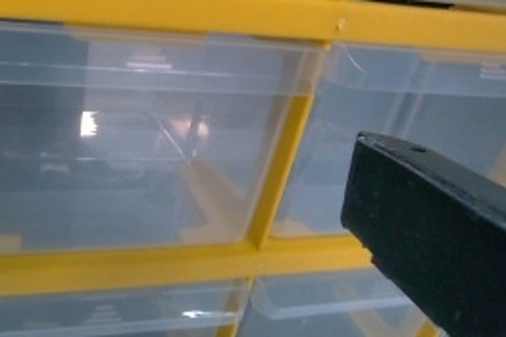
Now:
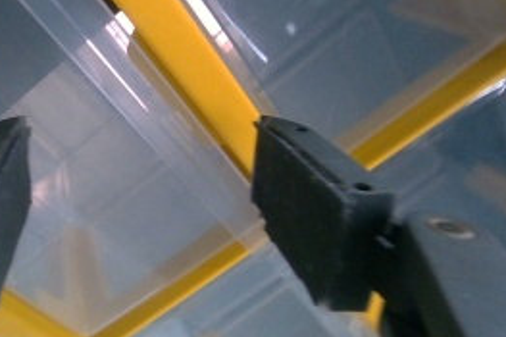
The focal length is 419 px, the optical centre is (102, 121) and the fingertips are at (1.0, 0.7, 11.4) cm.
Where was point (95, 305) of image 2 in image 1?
[235, 211]
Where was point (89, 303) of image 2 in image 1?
[230, 212]
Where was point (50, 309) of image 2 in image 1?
[199, 237]
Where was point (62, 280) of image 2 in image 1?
[201, 208]
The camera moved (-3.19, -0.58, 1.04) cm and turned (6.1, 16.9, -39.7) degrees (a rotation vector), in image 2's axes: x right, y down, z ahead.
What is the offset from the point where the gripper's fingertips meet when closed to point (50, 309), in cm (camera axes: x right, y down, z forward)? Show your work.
Same point in image 1: (199, 237)
Lens distortion: small
Without the rotation = (199, 237) rotated by (-6.1, -16.9, 39.7) degrees = (-31, 279)
Shift in x = -31 - 50 = -81 px
Pixels from centre = -31 - 102 = -133 px
Depth = (focal length * move right - pixels from centre * move ahead) / shift = (419 * (-3.19) - (-133) * 1.04) / (-81) = (-1336.61 - (-138.32)) / (-81) = -1198.29 / (-81) = 14.8 cm
Right of the camera = (x - centre x) * depth / focal length = (50 - 102) * 14.8 / 419 = -1.8 cm
Down from the camera = (y - centre y) * depth / focal length = (309 - 121) * 14.8 / 419 = 6.6 cm
From the fingertips = (right, down, depth) - fingertips = (-1.8, 6.6, 14.8) - (1.0, 0.7, 11.4) = (-2.8, 5.9, 3.4) cm
Between the fingers? no
